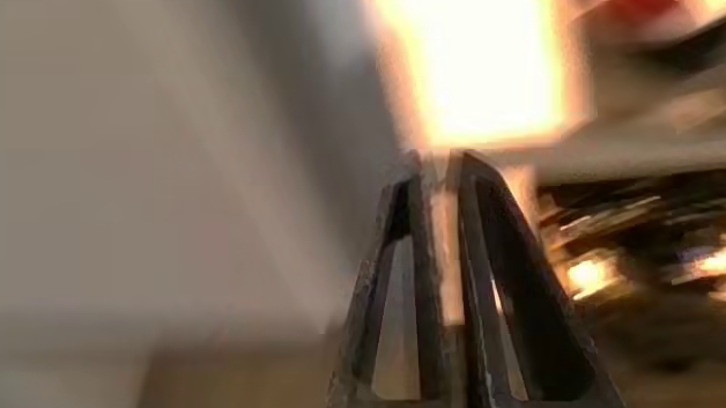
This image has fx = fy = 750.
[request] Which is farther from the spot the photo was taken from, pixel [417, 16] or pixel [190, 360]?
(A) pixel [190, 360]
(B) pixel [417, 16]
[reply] A
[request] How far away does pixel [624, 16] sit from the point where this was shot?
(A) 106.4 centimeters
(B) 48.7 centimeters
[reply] B
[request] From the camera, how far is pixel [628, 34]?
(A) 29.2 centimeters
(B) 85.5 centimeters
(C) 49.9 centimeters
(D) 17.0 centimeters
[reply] C
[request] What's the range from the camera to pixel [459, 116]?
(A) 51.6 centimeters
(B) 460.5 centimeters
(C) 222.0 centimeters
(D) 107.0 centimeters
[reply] A
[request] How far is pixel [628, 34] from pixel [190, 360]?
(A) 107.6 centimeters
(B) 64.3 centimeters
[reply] A
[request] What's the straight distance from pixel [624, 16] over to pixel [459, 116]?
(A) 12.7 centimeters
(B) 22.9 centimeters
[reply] A
